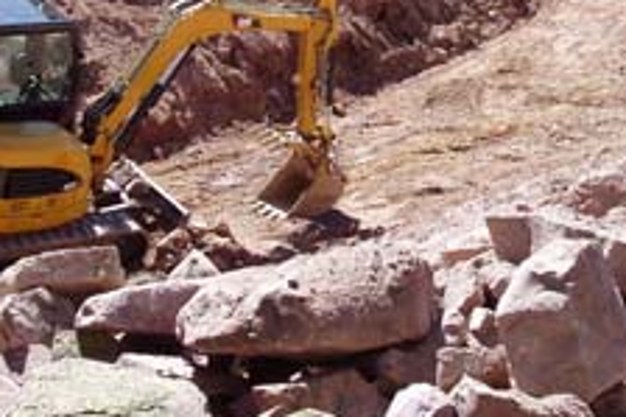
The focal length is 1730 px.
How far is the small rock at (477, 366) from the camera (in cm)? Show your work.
Edges: (434, 370), (508, 365)
True size ≈ 24.4 cm
Apparent size = √((508 - 434)² + (370 - 365)²) = 74 px
Depth = focal length · true size / apparent size = 1730 · 24.4 / 74 = 570.4 cm
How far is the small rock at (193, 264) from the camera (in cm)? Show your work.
Edges: (166, 277), (219, 271)
True size ≈ 26.3 cm
Apparent size = √((219 - 166)² + (277 - 271)²) = 53 px
Depth = focal length · true size / apparent size = 1730 · 26.3 / 53 = 858.5 cm
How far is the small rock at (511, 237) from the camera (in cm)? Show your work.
Edges: (511, 211), (511, 263)
True size ≈ 20.1 cm
Apparent size = 263 - 211 = 52 px
Depth = focal length · true size / apparent size = 1730 · 20.1 / 52 = 668.7 cm
